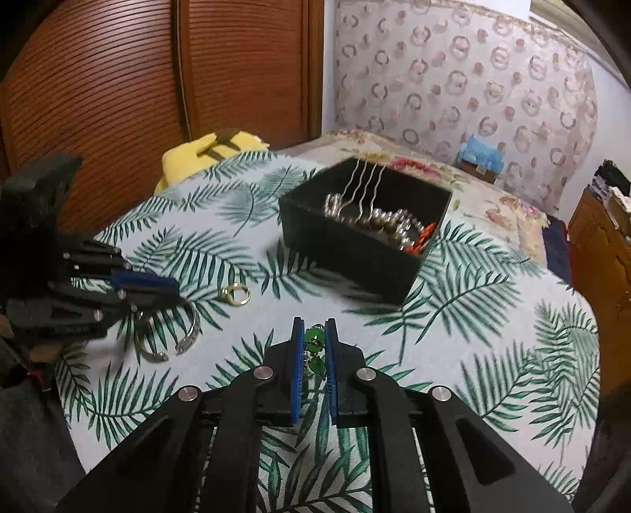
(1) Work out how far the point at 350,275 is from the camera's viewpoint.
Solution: 20.4cm
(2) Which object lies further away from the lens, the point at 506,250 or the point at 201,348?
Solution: The point at 506,250
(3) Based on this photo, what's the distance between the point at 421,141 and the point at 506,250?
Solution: 192.0cm
